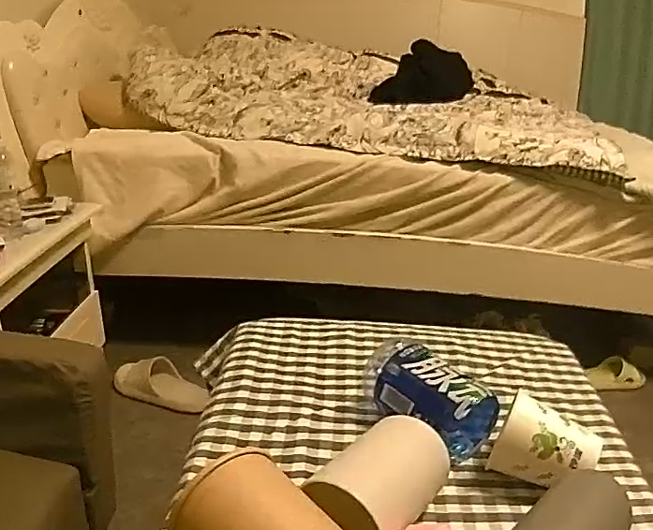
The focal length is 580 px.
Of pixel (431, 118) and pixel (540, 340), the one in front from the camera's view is pixel (540, 340).
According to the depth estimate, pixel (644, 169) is 1.33 metres from the camera.
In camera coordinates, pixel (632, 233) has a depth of 1.36 metres.
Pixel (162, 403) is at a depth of 1.33 metres.
